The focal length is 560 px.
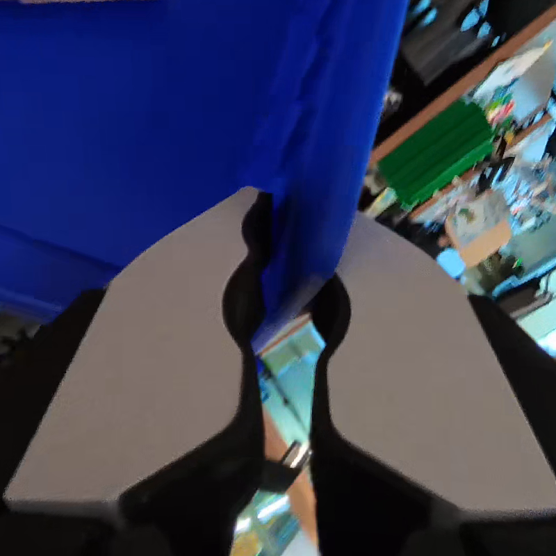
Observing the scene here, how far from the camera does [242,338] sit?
0.343 ft

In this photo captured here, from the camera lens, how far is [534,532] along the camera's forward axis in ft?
0.204

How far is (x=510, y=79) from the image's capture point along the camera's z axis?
4.774 ft

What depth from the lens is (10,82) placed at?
18.0cm

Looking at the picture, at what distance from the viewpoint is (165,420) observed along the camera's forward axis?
0.244ft

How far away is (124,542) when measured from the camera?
0.200 ft

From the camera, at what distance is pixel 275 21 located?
0.670 ft
